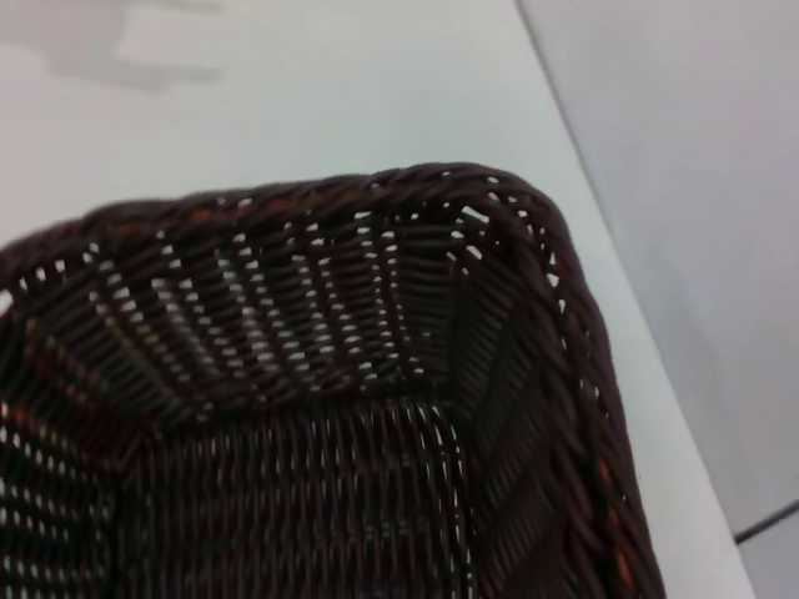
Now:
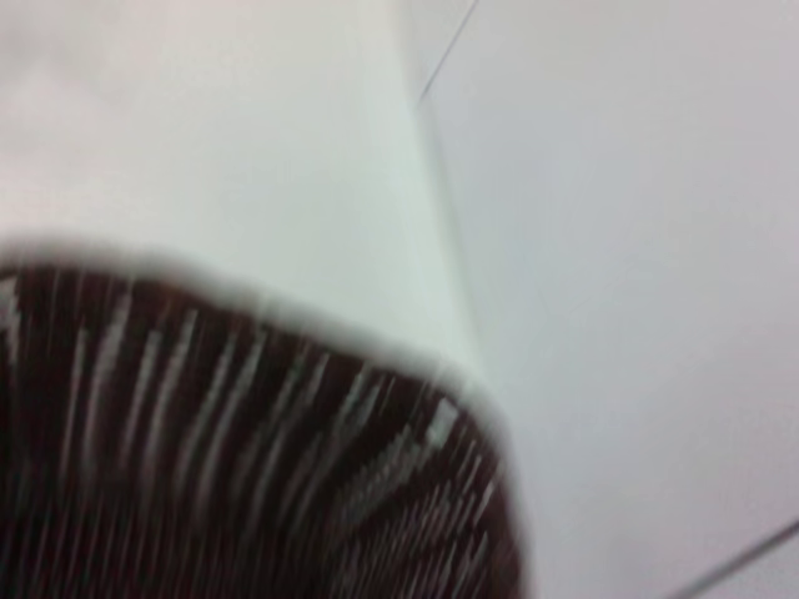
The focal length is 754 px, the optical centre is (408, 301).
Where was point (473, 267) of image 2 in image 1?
[593, 118]
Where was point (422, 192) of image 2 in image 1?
[530, 43]
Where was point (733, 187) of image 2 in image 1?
out of view
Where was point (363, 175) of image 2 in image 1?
[461, 38]
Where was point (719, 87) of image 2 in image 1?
out of view
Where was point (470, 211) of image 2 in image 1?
[581, 54]
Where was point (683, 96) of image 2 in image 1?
out of view
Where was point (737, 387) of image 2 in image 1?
out of view
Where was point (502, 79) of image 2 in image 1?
out of view
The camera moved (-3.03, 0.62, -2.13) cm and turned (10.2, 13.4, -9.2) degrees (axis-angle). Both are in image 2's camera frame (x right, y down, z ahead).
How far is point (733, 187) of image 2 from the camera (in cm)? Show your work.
Same point in image 1: out of view, so can't triangulate
Depth ≈ 29.7 cm
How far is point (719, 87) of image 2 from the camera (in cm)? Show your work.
Same point in image 1: out of view, so can't triangulate
Depth ≈ 30.9 cm
